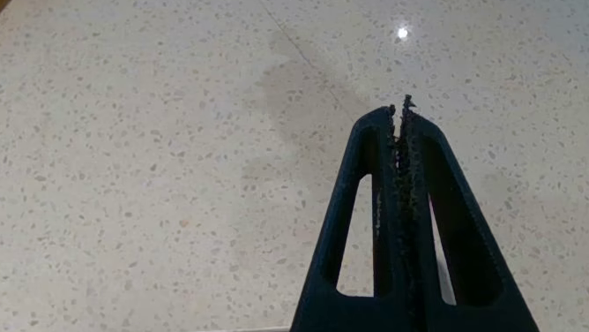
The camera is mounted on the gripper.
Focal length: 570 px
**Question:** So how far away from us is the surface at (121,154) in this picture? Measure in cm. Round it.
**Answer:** 34

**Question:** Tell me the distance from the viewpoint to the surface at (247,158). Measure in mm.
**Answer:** 337

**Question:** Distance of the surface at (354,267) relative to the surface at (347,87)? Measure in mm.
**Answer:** 115

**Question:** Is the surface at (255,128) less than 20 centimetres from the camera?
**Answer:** No

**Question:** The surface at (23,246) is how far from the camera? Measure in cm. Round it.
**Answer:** 32

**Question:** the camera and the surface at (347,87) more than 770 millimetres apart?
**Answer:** No

